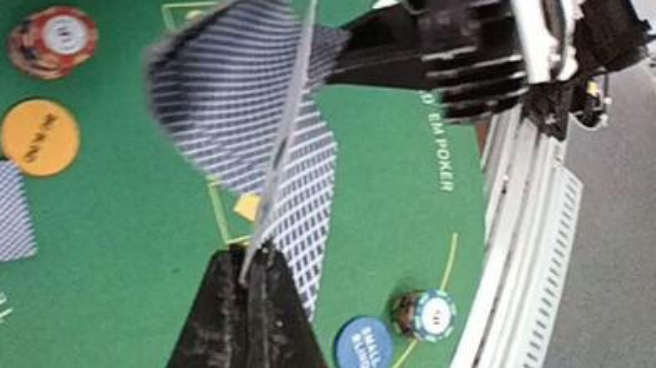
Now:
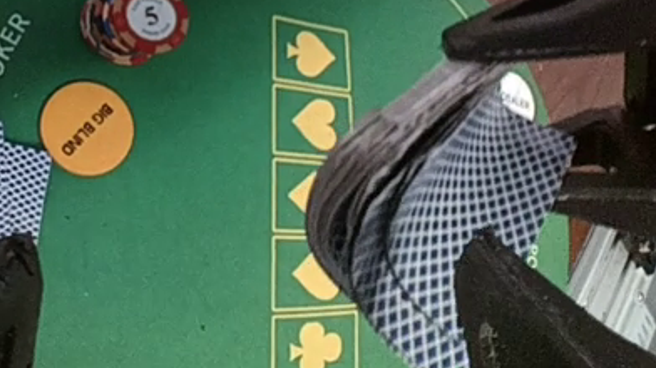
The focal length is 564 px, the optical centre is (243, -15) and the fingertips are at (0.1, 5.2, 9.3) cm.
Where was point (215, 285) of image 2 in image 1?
[175, 234]
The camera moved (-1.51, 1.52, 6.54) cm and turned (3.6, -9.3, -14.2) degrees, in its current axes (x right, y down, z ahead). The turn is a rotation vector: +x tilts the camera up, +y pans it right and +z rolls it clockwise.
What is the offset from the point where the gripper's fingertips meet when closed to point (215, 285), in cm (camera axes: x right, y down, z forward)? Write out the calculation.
Same point in image 1: (175, 234)
Lens distortion: too large to triangulate
Depth ≈ 26.5 cm
Right of the camera ≈ -1.5 cm
Down from the camera ≈ 15.6 cm
From the fingertips = (right, down, depth) − fingertips = (-1.5, 15.6, 26.5) − (0.1, 5.2, 9.3) = (-1.6, 10.4, 17.2) cm
Would closing now pinch that exact spot? no
